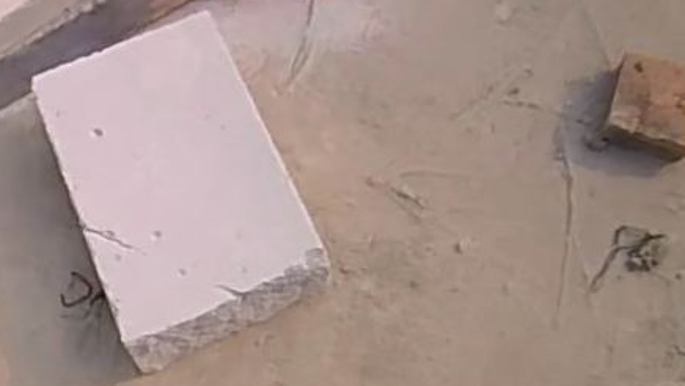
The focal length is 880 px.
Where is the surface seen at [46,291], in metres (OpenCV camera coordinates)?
(-0.297, 0.099, 0.878)

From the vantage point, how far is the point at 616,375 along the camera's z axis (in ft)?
2.778

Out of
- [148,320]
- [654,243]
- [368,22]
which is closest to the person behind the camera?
[148,320]

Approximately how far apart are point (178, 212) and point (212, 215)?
0.113ft

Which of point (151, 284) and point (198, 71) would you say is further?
point (198, 71)

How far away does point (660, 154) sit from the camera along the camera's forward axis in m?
0.922

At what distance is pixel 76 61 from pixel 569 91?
525 millimetres

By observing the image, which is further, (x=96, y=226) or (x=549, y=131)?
(x=549, y=131)

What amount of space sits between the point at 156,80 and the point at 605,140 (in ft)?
1.548

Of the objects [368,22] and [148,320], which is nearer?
[148,320]

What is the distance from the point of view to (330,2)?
40.13 inches

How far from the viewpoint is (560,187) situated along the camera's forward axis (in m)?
0.920

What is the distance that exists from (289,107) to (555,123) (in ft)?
0.941

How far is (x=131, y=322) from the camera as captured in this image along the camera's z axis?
78.6 centimetres

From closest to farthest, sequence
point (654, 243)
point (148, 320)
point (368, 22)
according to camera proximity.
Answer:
point (148, 320), point (654, 243), point (368, 22)

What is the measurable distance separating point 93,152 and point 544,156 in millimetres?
464

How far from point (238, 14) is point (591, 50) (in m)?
0.400

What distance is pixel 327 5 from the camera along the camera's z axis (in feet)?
3.340

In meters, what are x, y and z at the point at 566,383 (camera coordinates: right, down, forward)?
(0.208, 0.177, 0.833)

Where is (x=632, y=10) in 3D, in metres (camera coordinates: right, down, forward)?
(0.327, -0.207, 1.006)

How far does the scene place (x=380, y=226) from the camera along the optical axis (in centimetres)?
90.9

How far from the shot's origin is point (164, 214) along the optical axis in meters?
0.836

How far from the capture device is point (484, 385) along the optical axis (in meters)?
0.835
